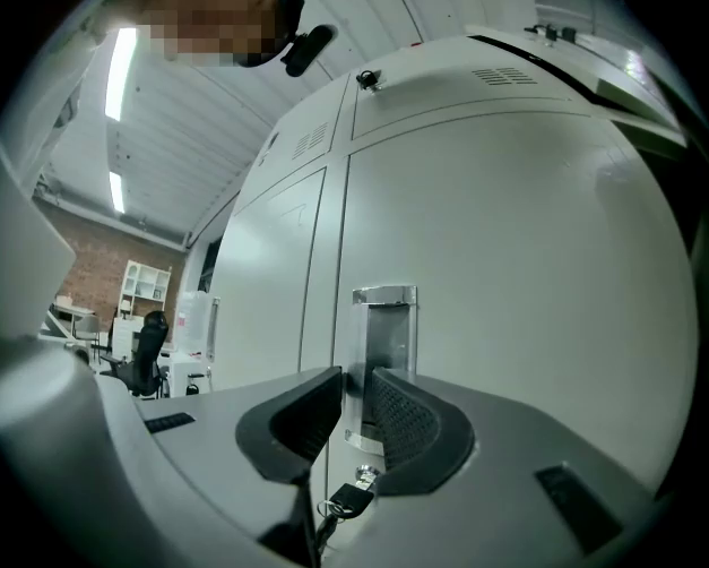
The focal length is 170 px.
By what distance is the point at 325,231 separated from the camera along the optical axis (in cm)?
14.2

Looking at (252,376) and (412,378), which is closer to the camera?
(412,378)

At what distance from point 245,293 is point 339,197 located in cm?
15.7

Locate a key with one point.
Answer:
[356, 496]

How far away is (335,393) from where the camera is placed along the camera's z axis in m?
0.089

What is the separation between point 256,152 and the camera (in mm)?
1425

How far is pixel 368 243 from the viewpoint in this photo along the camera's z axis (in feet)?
0.384

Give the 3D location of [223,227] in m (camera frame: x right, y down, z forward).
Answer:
(-2.178, -0.935, 2.368)

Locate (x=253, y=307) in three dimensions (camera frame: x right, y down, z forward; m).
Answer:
(-0.111, 0.026, 0.173)

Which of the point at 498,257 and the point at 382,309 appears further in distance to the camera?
the point at 382,309

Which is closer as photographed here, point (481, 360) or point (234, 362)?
point (481, 360)

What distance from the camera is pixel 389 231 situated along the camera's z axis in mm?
111

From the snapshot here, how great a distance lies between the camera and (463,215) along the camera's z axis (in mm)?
88

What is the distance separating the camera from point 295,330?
0.132m

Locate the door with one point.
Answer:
(535, 267)

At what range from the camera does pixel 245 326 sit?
0.174 m

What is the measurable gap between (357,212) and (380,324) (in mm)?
86

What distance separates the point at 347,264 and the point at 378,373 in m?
0.075

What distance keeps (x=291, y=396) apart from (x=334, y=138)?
0.868ft
